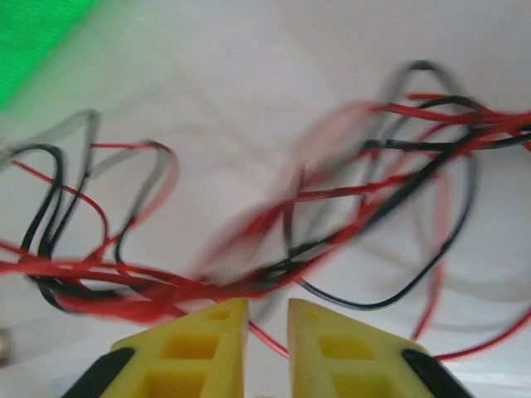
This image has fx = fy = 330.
sideways offset the green basket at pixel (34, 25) vs gripper
Something like 236mm left.
By how much should the gripper move forward to bring its tips level with the green basket?
299mm.
The green basket: how far above or below the gripper axis, as the wrist camera sees it?
About 82mm up.
